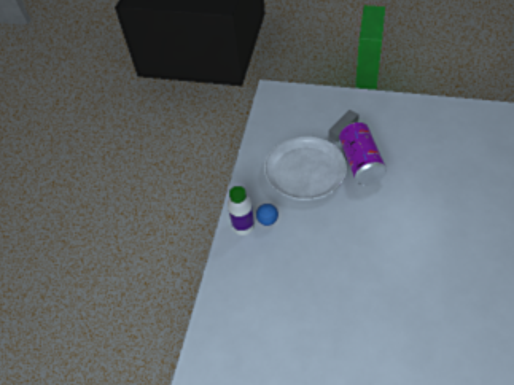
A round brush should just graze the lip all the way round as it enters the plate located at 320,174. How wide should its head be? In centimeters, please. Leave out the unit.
16.4
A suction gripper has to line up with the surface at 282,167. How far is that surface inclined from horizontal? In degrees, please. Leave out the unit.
2
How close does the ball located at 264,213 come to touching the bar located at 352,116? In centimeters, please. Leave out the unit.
22.8
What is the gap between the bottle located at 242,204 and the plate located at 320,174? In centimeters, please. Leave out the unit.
7.3
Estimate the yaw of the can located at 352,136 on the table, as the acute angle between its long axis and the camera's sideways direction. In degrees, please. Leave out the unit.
79
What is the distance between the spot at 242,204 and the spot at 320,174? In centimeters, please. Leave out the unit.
21.4
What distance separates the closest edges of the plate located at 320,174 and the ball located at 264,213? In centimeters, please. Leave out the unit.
3.6
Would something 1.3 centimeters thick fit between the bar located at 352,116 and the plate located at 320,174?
yes
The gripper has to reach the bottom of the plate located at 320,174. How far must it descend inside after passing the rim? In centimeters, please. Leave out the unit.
1.6
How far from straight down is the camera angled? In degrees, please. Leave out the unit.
38
